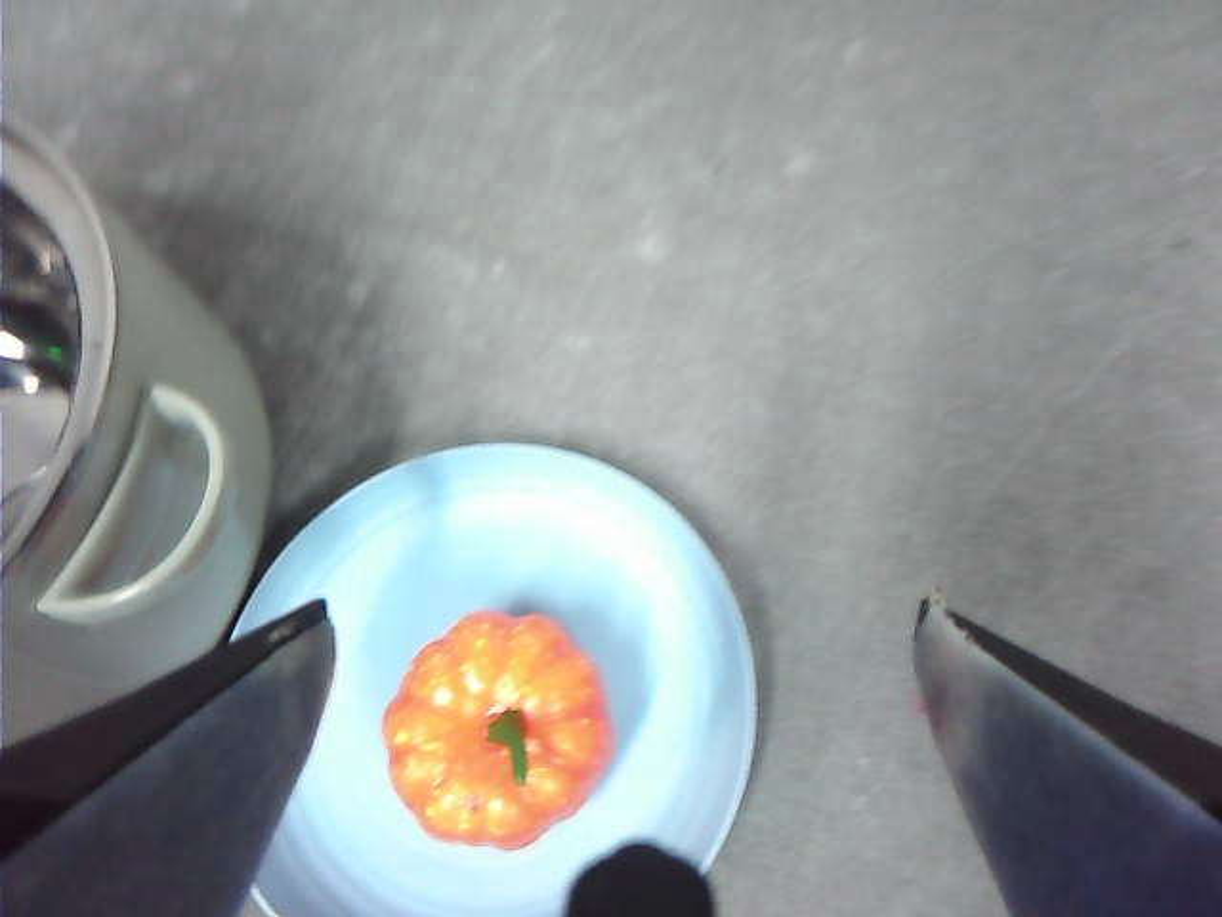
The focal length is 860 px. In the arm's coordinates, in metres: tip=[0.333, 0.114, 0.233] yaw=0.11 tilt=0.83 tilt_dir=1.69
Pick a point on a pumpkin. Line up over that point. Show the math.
Pumpkin: pixel (503, 728)
Spot straight below the gripper: (622, 778)
Error right in the image ≈ -0.039 m
Error up in the image ≈ 0.008 m
Image right, in the arm's axes = (cos(yaw), sin(yaw)) = (cos(0.11), sin(0.11)) = (0.994, 0.110)
Image up, in the arm's axes = (-sin(yaw), cos(yaw)) = (-0.110, 0.994)
Move = error right × image right + error up × image up = -0.039 × (0.994, 0.110) + 0.008 × (-0.110, 0.994) = (-0.040, 0.004) m
Goal = tip + move = (0.333, 0.114) + (-0.040, 0.004) = (0.293, 0.118) m
Length of the move = √((-0.040)² + 0.004²) = 0.040 m
Already lined up (within 0.02 m)? 0.040 ≥ 0.02, so no
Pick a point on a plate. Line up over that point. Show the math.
Plate: pixel (648, 574)
Spot straight below the gripper: (622, 778)
Error right in the image ≈ 0.010 m
Error up in the image ≈ 0.077 m
Image right, in the arm's axes = (cos(yaw), sin(yaw)) = (cos(0.11), sin(0.11)) = (0.994, 0.110)
Image up, in the arm's axes = (-sin(yaw), cos(yaw)) = (-0.110, 0.994)
Move = error right × image right + error up × image up = 0.010 × (0.994, 0.110) + 0.077 × (-0.110, 0.994) = (0.001, 0.078) m
Goal = tip + move = (0.333, 0.114) + (0.001, 0.078) = (0.334, 0.192) m
Length of the move = √(0.001² + 0.078²) = 0.078 m
Already lined up (within 0.02 m)? 0.078 ≥ 0.02, so no
